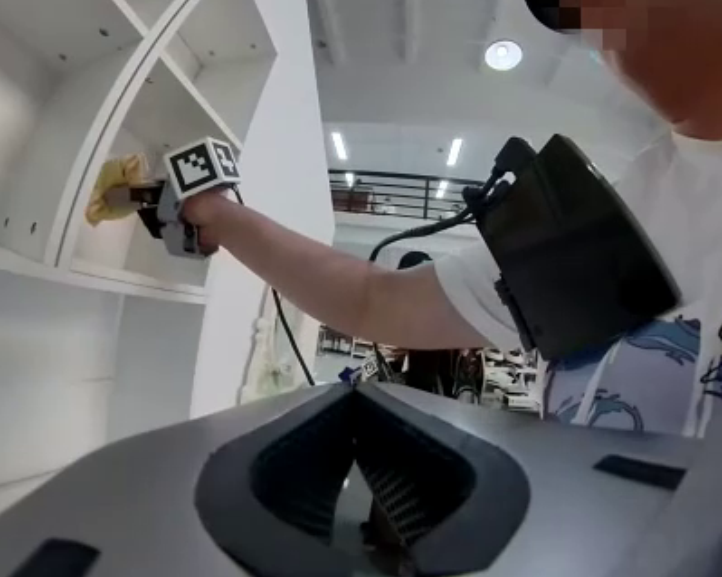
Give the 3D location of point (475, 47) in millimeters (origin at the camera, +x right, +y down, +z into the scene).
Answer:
(1848, -3734, 3137)

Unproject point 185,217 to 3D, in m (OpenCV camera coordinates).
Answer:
(-0.241, -0.091, 0.327)

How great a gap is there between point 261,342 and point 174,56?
1.118 m

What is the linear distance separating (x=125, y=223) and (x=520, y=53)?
4968 mm

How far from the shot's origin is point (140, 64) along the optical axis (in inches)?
8.58

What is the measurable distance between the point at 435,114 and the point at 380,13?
1951 mm

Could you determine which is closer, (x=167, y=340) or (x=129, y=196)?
(x=129, y=196)

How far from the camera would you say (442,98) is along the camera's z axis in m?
3.949

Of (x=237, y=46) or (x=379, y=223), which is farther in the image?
(x=379, y=223)

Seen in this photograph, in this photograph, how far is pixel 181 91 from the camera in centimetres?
31.2

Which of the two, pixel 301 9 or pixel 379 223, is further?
pixel 379 223

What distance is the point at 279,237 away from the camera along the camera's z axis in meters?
0.357

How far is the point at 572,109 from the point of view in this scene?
11.596ft

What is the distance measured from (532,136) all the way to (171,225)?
18.877 ft

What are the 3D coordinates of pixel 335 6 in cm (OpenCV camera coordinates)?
(-37.4, -419.5, 280.5)

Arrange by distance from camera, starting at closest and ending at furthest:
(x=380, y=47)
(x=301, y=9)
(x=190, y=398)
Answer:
1. (x=190, y=398)
2. (x=301, y=9)
3. (x=380, y=47)

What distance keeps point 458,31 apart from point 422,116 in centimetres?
157.5

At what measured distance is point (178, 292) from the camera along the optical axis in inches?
15.79

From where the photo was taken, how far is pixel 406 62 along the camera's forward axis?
11.847 feet

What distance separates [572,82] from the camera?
10.278ft

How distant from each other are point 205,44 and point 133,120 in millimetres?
302

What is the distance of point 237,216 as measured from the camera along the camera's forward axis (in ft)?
1.139

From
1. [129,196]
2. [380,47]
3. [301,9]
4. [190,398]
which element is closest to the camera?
[129,196]
